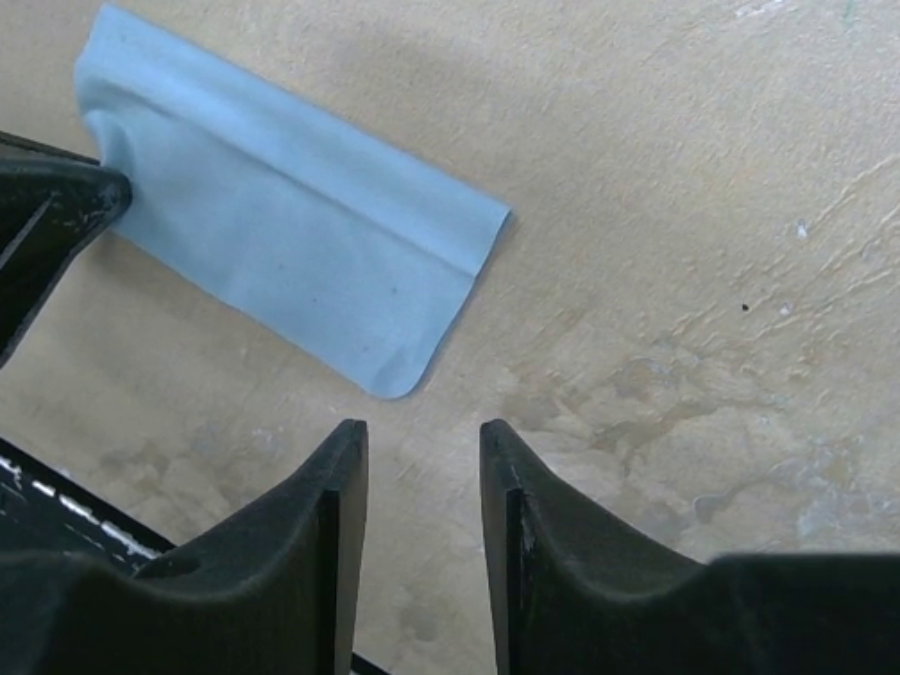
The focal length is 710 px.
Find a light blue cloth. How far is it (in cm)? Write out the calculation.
Position in the image: (292, 215)
Edge pixels: (211, 292), (308, 107)
Span in pixels = √((308 - 211)² + (292 - 107)²) = 209 px
Physical span ≈ 6.5 cm
Depth = focal length × physical span / span in pixels = 710 × 6.5 / 209 = 22.1 cm
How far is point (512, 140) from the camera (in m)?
0.189
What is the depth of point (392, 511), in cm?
22.0
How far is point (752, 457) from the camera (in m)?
0.187
